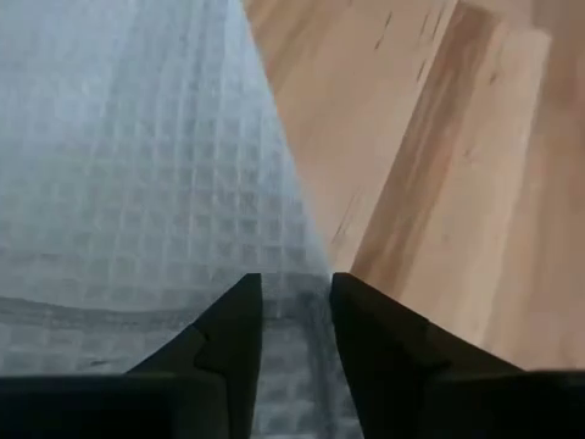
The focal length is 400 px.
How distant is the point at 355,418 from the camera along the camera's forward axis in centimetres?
9.8

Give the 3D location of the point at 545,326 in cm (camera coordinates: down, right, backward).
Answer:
(3.2, 7.6, -12.4)

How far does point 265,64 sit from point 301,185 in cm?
5.5

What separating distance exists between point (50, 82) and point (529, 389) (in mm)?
149

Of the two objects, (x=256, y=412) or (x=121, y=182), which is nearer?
(x=256, y=412)

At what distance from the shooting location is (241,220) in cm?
11.6

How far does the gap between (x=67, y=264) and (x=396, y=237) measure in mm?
98

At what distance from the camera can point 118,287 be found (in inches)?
4.07

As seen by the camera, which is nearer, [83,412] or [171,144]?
[83,412]

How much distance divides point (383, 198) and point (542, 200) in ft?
0.195

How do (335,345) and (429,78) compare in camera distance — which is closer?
(335,345)

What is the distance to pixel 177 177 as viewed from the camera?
119 millimetres

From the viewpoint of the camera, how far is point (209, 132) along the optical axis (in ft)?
0.415

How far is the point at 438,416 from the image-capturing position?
0.183 feet

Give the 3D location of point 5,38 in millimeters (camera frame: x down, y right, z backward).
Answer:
(-64, -101, -131)

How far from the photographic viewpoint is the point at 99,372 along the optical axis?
9.5 centimetres

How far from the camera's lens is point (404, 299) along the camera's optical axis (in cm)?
12.0

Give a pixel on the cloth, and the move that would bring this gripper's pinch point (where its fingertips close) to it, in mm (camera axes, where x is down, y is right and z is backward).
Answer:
[111, 183], offset (-30, -58, -6)
